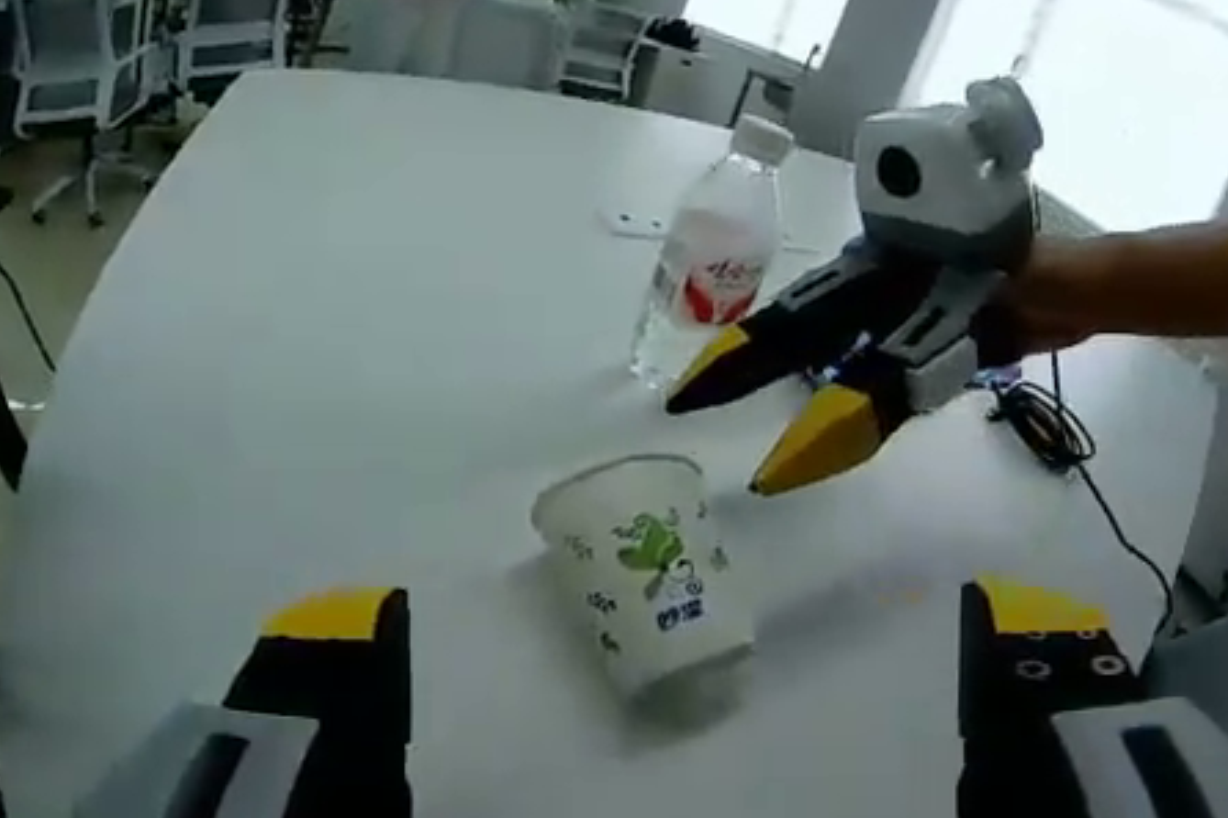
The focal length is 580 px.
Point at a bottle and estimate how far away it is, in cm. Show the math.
Pixel: (720, 246)
Edge pixels: (670, 234), (762, 277)
Span in pixels = √((762 − 670)² + (277 − 234)²) = 102 px
Physical span ≈ 5.6 cm
Depth = focal length × physical span ÷ span in pixels = 580 × 5.6 ÷ 102 = 31.8 cm
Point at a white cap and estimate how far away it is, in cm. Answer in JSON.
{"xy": [758, 139], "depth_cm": 28.4}
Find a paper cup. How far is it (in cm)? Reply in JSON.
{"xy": [642, 565], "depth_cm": 18.6}
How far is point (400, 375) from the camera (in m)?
0.295
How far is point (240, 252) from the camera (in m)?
0.323
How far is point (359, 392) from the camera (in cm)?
27.2
